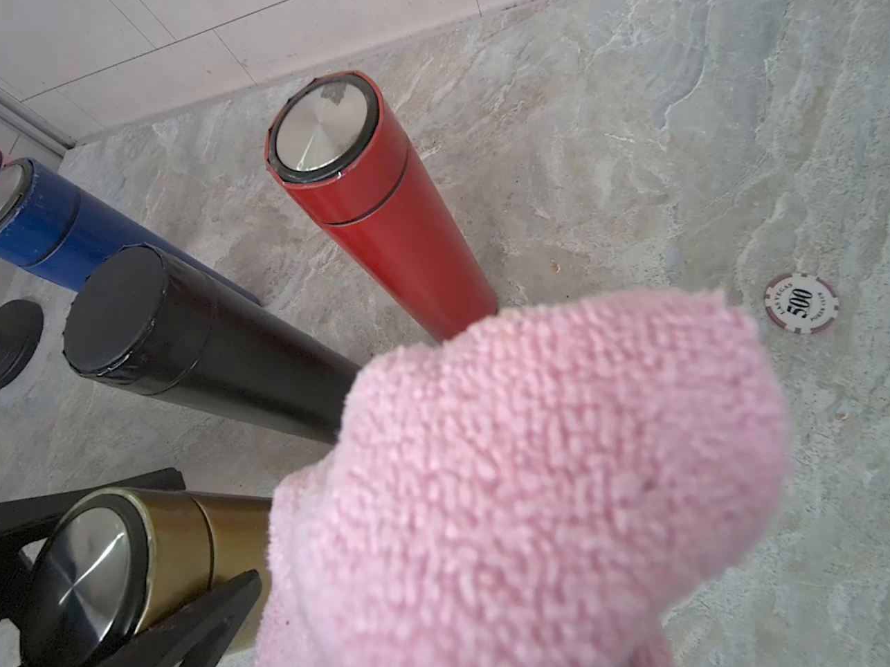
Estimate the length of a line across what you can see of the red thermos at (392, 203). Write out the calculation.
Actual size: about 6.0 cm
Edge pixels: (333, 239), (431, 180)
Size in pixels = sqrt((431 - 333)^2 + (239 - 180)^2) = 114 px
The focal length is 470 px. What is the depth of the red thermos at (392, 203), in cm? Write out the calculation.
Depth = focal length * actual size / size in pixels = 470 * 6.0 / 114 = 24.7 cm
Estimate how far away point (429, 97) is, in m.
0.530
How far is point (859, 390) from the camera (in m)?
0.291
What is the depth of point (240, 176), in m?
0.596
